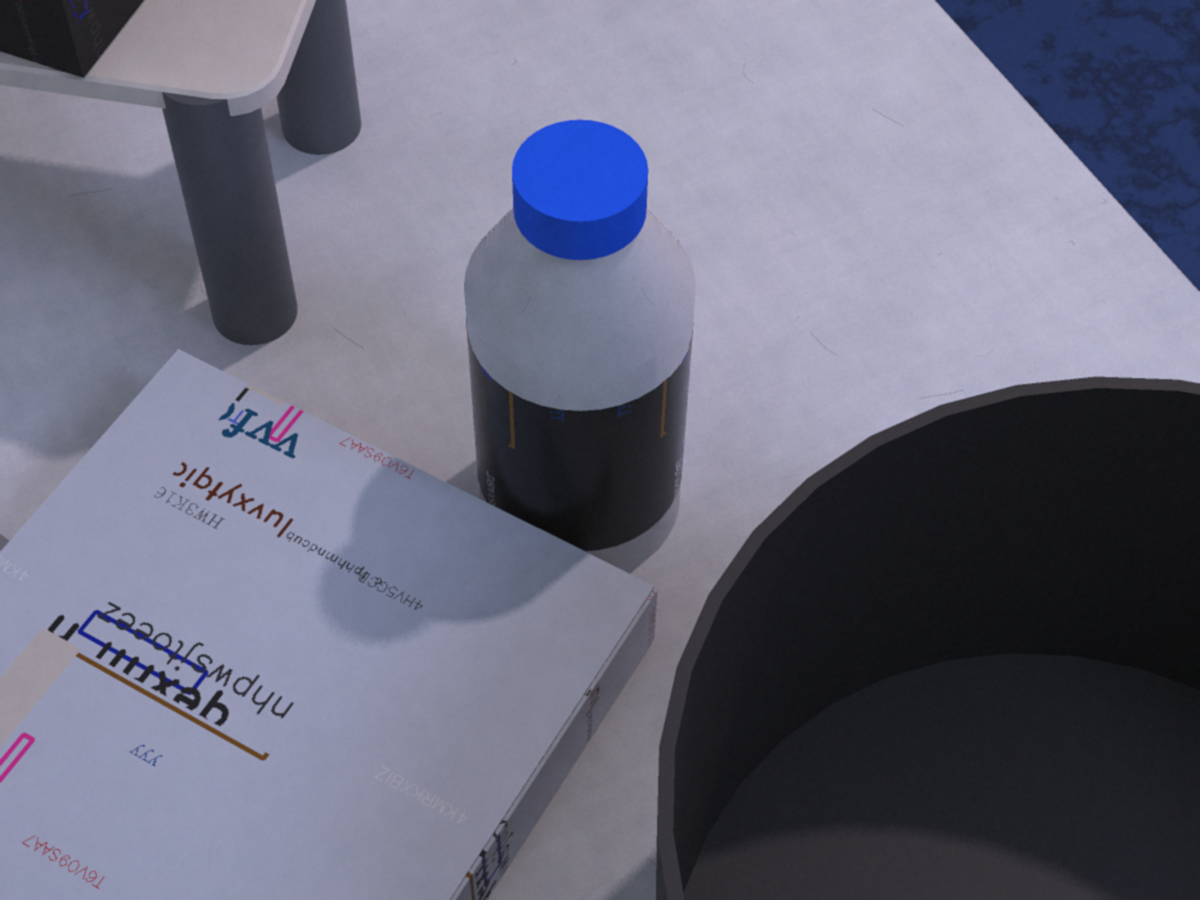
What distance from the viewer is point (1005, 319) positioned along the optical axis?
586 millimetres

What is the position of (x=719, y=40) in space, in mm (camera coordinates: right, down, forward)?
(39, -132, 649)

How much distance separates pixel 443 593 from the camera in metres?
0.500

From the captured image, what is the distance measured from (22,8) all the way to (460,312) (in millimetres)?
155

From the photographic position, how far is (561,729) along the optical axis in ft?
1.575

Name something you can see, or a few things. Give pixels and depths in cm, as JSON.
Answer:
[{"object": "bottle", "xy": [582, 347], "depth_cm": 45.6}]

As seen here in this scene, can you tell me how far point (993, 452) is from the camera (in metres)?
0.440

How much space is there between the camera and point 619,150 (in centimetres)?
44.6

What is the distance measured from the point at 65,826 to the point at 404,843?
0.078 meters

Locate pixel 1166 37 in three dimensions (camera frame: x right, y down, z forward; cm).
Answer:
(48.8, -35.5, 173.5)

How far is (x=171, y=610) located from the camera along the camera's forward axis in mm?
497

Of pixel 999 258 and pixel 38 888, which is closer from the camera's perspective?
pixel 38 888

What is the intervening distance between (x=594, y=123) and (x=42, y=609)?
0.599 ft

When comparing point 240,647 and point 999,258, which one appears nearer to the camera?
point 240,647

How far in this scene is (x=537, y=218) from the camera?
17.23 inches

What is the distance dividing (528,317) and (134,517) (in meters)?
0.126

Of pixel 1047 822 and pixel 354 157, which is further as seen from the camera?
pixel 354 157

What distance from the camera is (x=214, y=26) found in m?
0.512
